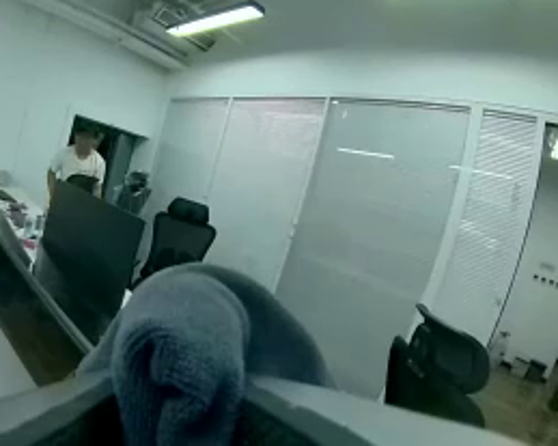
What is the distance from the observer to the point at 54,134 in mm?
3117

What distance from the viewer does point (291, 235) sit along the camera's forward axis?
9.640 ft

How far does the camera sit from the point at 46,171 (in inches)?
124.22

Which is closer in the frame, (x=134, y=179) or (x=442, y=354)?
(x=442, y=354)

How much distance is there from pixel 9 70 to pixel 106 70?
1.193m

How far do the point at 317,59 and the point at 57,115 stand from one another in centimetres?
294.4

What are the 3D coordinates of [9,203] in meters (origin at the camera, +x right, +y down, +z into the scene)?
(-2.086, -0.150, 1.972)

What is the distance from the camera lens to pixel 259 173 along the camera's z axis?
3.198m

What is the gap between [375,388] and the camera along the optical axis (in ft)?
7.875

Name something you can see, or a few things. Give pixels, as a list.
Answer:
- cloth [179,393]

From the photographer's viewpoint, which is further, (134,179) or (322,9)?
(134,179)

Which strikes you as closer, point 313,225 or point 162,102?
point 313,225

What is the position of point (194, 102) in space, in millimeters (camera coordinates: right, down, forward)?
(-993, -1521, 3822)

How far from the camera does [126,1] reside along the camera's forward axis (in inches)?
126.48

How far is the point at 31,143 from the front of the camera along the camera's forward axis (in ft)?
9.577

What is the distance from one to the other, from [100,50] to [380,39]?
3.100 m

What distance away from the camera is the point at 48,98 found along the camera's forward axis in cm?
292.5

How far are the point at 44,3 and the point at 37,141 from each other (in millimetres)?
1567
